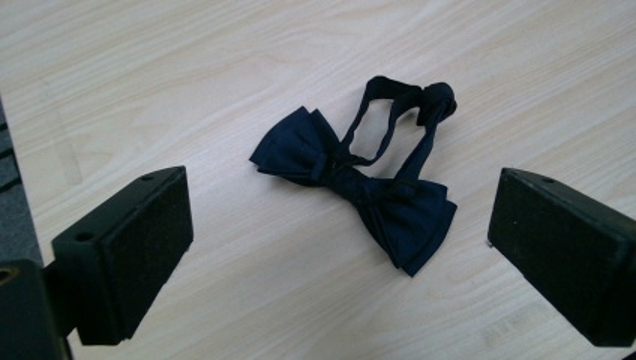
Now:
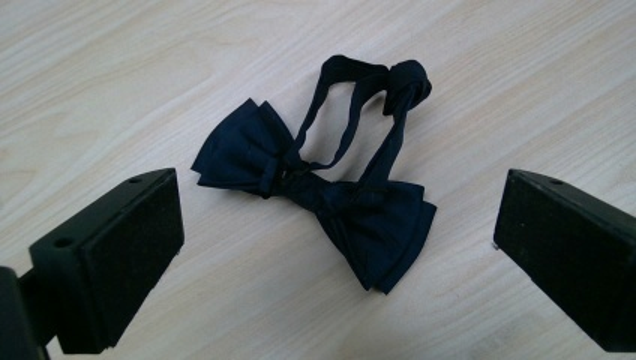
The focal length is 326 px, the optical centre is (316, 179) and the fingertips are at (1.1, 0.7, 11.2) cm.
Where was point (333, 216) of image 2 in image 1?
[371, 204]
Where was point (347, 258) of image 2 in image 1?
[379, 243]
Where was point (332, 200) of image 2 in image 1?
[371, 190]
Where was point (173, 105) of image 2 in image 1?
[235, 107]
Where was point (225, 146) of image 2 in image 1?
[282, 142]
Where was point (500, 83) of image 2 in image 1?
[512, 109]
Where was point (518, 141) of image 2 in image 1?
[527, 157]
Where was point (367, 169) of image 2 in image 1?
[402, 168]
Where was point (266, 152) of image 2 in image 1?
[315, 149]
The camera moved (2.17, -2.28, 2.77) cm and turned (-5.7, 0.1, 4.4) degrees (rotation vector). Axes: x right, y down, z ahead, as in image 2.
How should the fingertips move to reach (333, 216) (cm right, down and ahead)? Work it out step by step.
In image 1: (371, 204)
Lens distortion: small
Without the rotation = (371, 204) rotated by (5.7, -0.1, -4.4) degrees = (371, 167)
Parallax in y = 167 - 216 = -49 px
Pixels from centre = 167 - 179 = -12 px
Depth = (focal length · move down - pixels from centre · move ahead) / parallax = (326 · (-2.28) - (-12) · 2.77) / (-49) = (-743.28 - (-33.24)) / (-49) = -710.04 / (-49) = 14.5 cm
Right of the camera = (x - centre x) · depth / focal length = (333 - 316) · 14.5 / 326 = 0.8 cm
Down from the camera = (y - centre y) · depth / focal length = (216 - 179) · 14.5 / 326 = 1.6 cm
From the fingertips = (right, down, depth) - fingertips = (0.8, 1.6, 14.5) - (1.1, 0.7, 11.2) = (-0.3, 0.9, 3.3) cm
Would closing now pinch that exact spot? no
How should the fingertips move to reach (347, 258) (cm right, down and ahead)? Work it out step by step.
In image 1: (379, 243)
Lens distortion: small
Without the rotation = (379, 243) rotated by (5.7, -0.1, -4.4) degrees = (381, 205)
Parallax in y = 205 - 258 = -53 px
Pixels from centre = 205 - 179 = 26 px
Depth = (focal length · move down - pixels from centre · move ahead) / parallax = (326 · (-2.28) - 26 · 2.77) / (-53) = (-743.28 - 72.02) / (-53) = -815.3 / (-53) = 15.4 cm
Right of the camera = (x - centre x) · depth / focal length = (347 - 316) · 15.4 / 326 = 1.5 cm
Down from the camera = (y - centre y) · depth / focal length = (258 - 179) · 15.4 / 326 = 3.7 cm
From the fingertips = (right, down, depth) - fingertips = (1.5, 3.7, 15.4) - (1.1, 0.7, 11.2) = (0.4, 3.0, 4.2) cm
Would closing now pinch that exact spot? no
